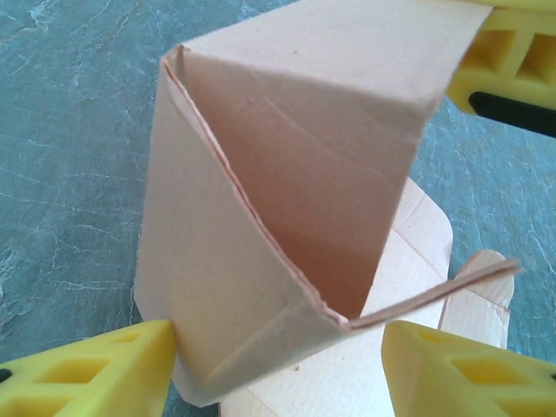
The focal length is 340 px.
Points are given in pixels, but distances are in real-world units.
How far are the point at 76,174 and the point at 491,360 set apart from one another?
0.158 meters

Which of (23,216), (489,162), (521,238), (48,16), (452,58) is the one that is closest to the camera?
(452,58)

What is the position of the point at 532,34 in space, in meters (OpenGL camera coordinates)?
(0.057, 0.039, -0.075)

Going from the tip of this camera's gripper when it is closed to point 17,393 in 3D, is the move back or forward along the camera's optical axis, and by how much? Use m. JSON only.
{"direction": "back", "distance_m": 0.036}

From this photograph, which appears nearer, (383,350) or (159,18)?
(383,350)

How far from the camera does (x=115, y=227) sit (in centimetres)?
14.5

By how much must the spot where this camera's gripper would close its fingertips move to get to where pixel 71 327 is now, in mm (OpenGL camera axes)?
(-74, -8, -29)

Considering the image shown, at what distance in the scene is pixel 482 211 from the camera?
0.971 feet

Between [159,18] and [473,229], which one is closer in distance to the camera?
[159,18]

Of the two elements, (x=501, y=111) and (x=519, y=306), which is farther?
(x=519, y=306)

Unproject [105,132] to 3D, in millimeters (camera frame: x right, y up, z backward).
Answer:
(-80, 37, -162)

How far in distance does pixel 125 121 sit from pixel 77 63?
0.126 ft

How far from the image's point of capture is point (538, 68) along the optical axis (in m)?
0.079

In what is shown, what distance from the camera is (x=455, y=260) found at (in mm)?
248

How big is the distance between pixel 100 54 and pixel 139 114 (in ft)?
0.133

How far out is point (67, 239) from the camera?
134mm

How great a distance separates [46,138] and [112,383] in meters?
0.127

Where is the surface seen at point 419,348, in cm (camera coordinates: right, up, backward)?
(3.1, -3.0, -7.3)

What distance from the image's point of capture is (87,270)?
133mm

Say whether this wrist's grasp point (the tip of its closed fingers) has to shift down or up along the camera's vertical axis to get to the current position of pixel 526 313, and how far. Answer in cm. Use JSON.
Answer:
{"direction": "down", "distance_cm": 4.6}

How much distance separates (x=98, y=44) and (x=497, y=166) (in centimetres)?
36.9

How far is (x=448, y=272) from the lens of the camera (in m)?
0.239

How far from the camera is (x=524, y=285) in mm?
277

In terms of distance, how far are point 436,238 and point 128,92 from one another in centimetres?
22.3

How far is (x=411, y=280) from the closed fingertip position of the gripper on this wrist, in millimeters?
152

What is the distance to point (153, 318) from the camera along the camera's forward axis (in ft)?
0.341

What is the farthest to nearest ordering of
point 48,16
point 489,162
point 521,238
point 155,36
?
point 489,162
point 521,238
point 155,36
point 48,16
